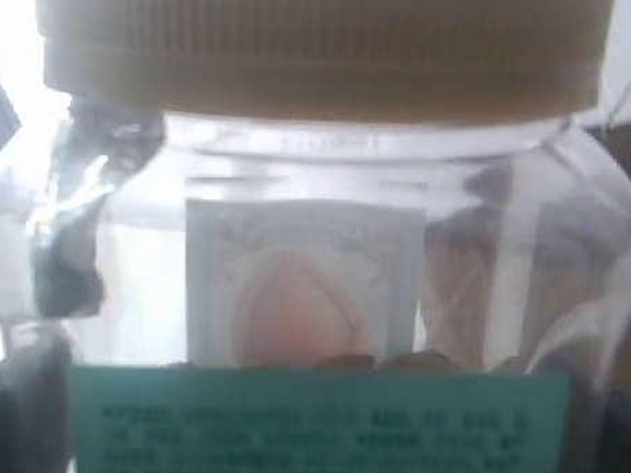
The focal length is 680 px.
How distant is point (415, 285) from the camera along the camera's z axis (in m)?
0.075

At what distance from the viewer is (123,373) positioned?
75mm

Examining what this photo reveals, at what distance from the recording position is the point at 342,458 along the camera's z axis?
76 millimetres

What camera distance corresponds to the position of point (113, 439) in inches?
2.98

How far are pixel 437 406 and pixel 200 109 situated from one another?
0.138 ft

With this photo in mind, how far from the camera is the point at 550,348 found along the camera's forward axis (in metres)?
0.079

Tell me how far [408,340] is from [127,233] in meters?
0.034

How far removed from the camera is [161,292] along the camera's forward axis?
7.6cm

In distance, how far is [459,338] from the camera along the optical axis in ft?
0.251

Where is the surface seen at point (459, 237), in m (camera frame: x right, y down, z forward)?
(0.016, 0.000, 0.075)

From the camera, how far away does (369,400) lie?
0.246 ft

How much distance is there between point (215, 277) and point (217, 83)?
0.84 inches

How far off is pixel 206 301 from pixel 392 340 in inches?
0.83

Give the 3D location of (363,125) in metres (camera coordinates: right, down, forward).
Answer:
(0.005, -0.012, 0.075)

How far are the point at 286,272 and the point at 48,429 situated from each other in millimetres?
37

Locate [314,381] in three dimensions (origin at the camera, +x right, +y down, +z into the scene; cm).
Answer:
(0.0, 1.6, 7.4)

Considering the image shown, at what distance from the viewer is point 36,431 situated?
87 millimetres

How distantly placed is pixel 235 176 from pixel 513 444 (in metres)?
0.044
